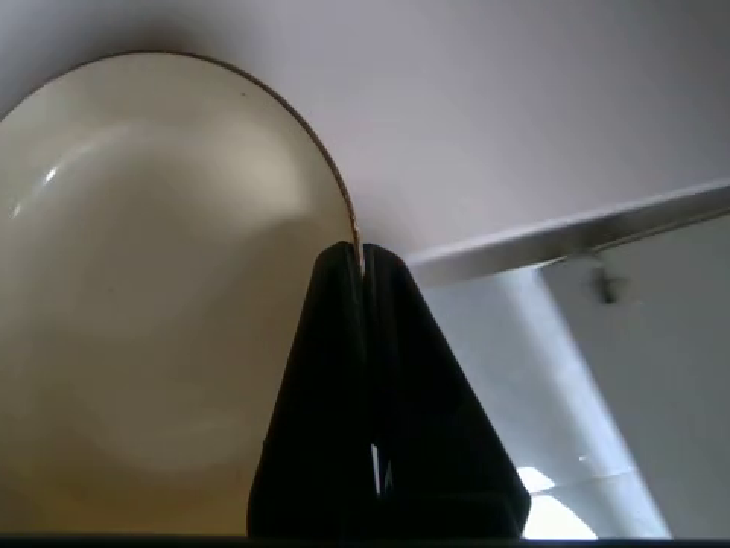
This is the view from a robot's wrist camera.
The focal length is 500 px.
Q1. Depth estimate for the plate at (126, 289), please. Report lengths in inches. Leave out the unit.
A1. 6.6

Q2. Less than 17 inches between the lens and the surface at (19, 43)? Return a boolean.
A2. true

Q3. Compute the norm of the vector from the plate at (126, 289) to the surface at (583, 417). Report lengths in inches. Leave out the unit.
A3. 21.1

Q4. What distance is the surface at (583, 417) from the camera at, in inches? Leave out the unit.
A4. 22.3

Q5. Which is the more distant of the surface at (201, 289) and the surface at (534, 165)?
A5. surface at (534, 165)

